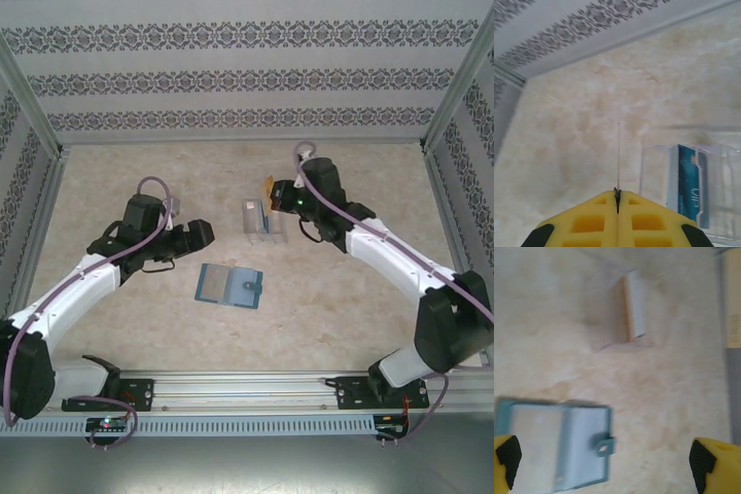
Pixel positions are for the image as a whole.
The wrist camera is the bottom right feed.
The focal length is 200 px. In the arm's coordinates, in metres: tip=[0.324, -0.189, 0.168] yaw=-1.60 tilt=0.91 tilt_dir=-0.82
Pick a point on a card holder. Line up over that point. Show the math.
Card holder: pixel (629, 311)
Spot straight below the gripper: (505, 420)
Offset right in the picture ≈ 0.119 m
Offset up in the picture ≈ 0.132 m
Picture right, in the arm's axes = (cos(yaw), sin(yaw)) = (cos(-1.60), sin(-1.60)) = (-0.029, -1.000)
Picture up, in the arm's axes = (-sin(yaw), cos(yaw)) = (1.000, -0.029)
Move = offset right · picture right + offset up · picture up = 0.119 · (-0.029, -1.000) + 0.132 · (1.000, -0.029) = (0.129, -0.123) m
Goal = tip + move = (0.324, -0.189) + (0.129, -0.123) = (0.453, -0.312) m
Distance to move = √(0.129² + (-0.123)²) = 0.178 m
Lined up to begin with (within 0.02 m)? 0.178 ≥ 0.02, so no
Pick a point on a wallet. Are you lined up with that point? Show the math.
Wallet: pixel (560, 448)
Spot straight below the gripper: (505, 420)
Offset right in the picture ≈ 0.064 m
Offset up in the picture ≈ -0.036 m
Picture right, in the arm's axes = (cos(yaw), sin(yaw)) = (cos(-1.60), sin(-1.60)) = (-0.029, -1.000)
Picture up, in the arm's axes = (-sin(yaw), cos(yaw)) = (1.000, -0.029)
Move = offset right · picture right + offset up · picture up = 0.064 · (-0.029, -1.000) + (-0.036) · (1.000, -0.029) = (-0.038, -0.063) m
Goal = tip + move = (0.324, -0.189) + (-0.038, -0.063) = (0.286, -0.252) m
Distance to move = √((-0.038)² + (-0.063)²) = 0.074 m
Lined up (within 0.02 m)? 0.074 ≥ 0.02, so no
